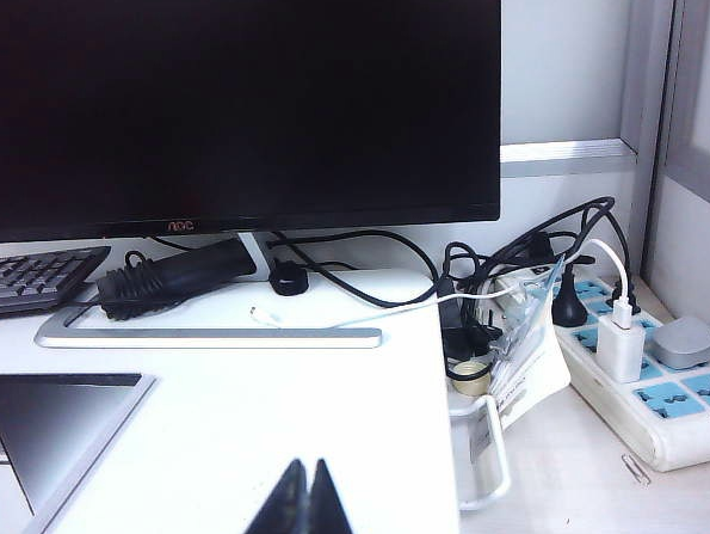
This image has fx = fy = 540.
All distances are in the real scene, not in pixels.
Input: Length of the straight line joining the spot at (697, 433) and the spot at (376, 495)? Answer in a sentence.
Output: Measured point to point, the spot at (697, 433) and the spot at (376, 495) are 22.3 centimetres apart.
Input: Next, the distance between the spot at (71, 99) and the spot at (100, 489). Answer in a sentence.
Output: Taking depth into account, the spot at (71, 99) and the spot at (100, 489) are 30.3 centimetres apart.
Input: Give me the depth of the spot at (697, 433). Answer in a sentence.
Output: The depth of the spot at (697, 433) is 35.8 centimetres.
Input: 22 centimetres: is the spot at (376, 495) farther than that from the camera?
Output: yes
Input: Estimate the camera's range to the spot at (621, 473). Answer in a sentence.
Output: The distance between the lens and the spot at (621, 473) is 37.1 centimetres.
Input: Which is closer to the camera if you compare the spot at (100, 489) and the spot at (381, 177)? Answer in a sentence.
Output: Comparing the spot at (100, 489) with the spot at (381, 177), the nearer to the camera is the spot at (100, 489).
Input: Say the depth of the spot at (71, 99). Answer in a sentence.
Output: Seen from the camera, the spot at (71, 99) lies at a depth of 44.2 centimetres.
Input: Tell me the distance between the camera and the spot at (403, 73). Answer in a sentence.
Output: The depth of the spot at (403, 73) is 40.0 centimetres.
